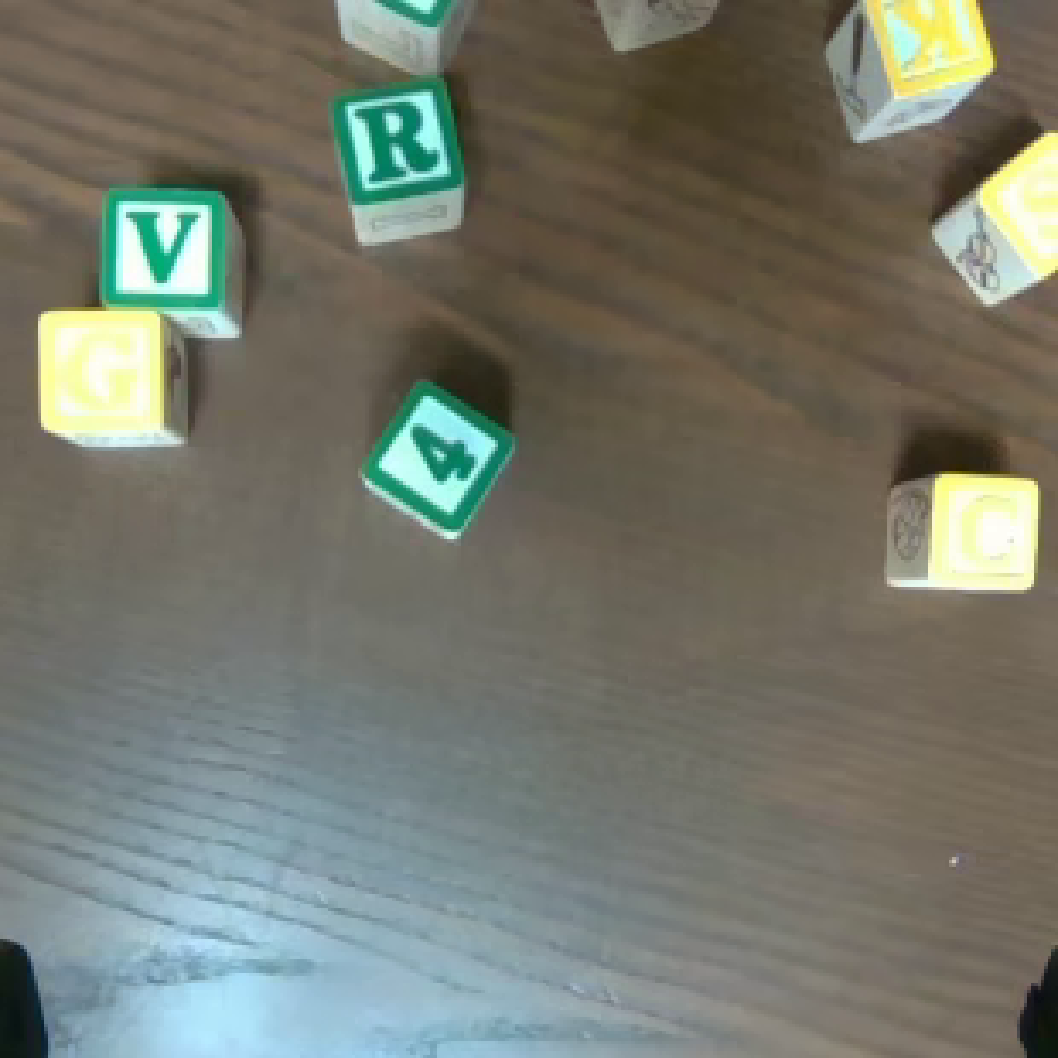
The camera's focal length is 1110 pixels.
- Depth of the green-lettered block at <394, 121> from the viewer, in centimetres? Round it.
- It's roughly 28 centimetres from the lens.
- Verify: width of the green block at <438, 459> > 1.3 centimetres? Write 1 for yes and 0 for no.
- 1
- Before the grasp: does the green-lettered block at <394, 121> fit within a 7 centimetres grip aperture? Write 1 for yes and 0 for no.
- 1
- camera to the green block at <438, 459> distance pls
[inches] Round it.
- 11 inches or so.
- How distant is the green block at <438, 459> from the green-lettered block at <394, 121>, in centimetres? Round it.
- I get 9 centimetres.
